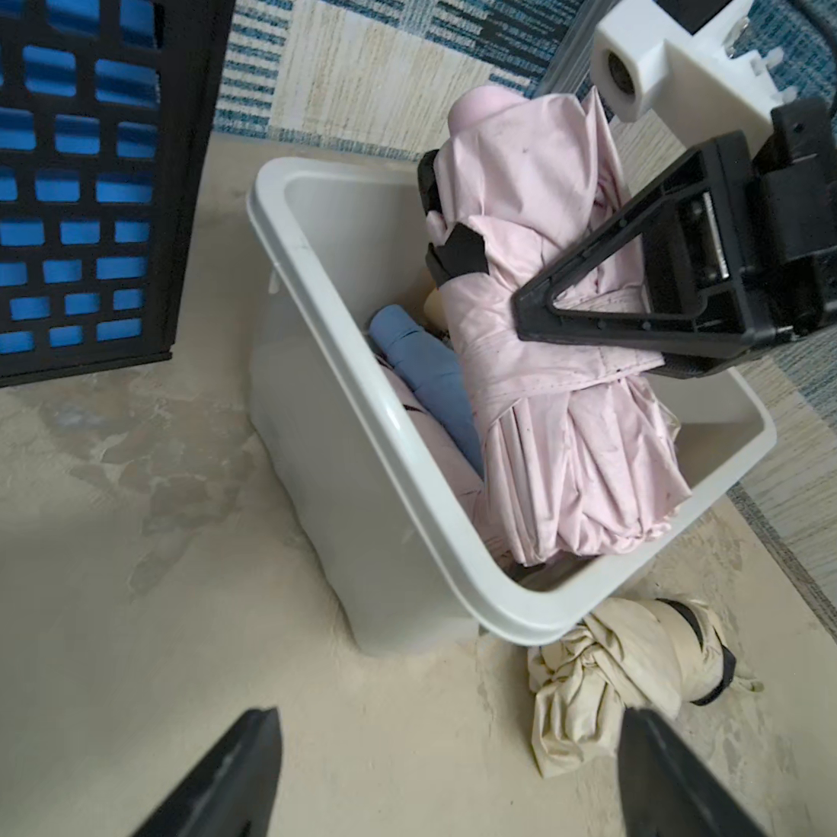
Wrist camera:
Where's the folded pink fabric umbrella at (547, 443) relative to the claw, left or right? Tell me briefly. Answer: Going by the photo, right.
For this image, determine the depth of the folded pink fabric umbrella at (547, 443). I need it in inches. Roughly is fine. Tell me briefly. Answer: Its depth is about 8in.
